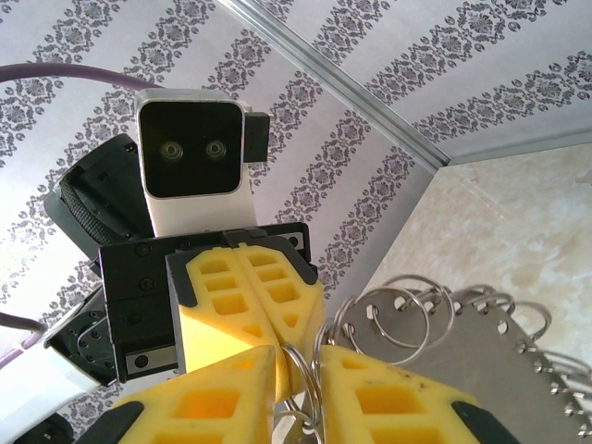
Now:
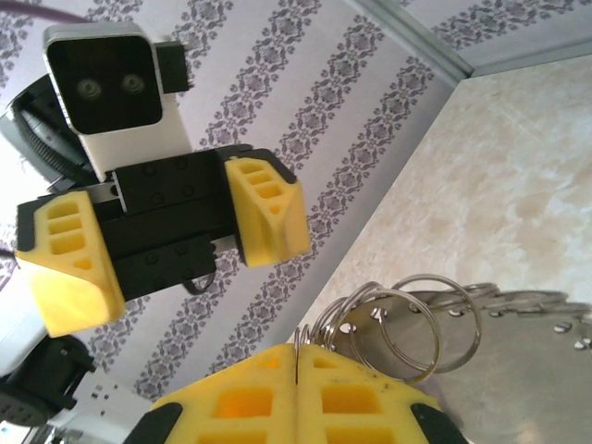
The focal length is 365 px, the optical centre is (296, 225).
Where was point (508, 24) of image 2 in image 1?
[479, 123]
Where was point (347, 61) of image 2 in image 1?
[338, 147]
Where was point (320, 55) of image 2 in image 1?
[315, 141]
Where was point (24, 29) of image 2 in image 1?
[42, 106]
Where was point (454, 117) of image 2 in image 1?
[437, 198]
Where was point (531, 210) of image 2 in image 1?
[526, 279]
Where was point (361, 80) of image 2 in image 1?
[351, 164]
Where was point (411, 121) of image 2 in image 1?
[396, 202]
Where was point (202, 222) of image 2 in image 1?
hidden
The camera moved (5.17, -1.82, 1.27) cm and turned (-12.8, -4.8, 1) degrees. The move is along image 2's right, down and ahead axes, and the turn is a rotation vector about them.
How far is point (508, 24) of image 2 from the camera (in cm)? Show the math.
Match in image 1: (479, 123)
Lens distortion: small
With the camera's turn undone = (479, 123) rotated by (12.8, 4.8, -1) degrees = (537, 15)
Parallax in x = 537 − 508 = 29 px
Pixels from centre = 537 − 296 = 241 px
Depth = (focal length × move right − pixels from centre × move ahead) ÷ parallax = (365 × 5.17 − 241 × 1.27) ÷ 29 = (1887.05 − 306.07) ÷ 29 = 1580.98 ÷ 29 = 54.5 cm
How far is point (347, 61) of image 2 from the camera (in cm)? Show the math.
Match in image 1: (338, 147)
Lens distortion: small
With the camera's turn undone = (338, 147) rotated by (12.8, 4.8, -1) degrees = (372, 53)
Parallax in x = 372 − 347 = 25 px
Pixels from centre = 372 − 296 = 76 px
Depth = (focal length × move right − pixels from centre × move ahead) ÷ parallax = (365 × 5.17 − 76 × 1.27) ÷ 25 = (1887.05 − 96.52) ÷ 25 = 1790.53 ÷ 25 = 71.6 cm
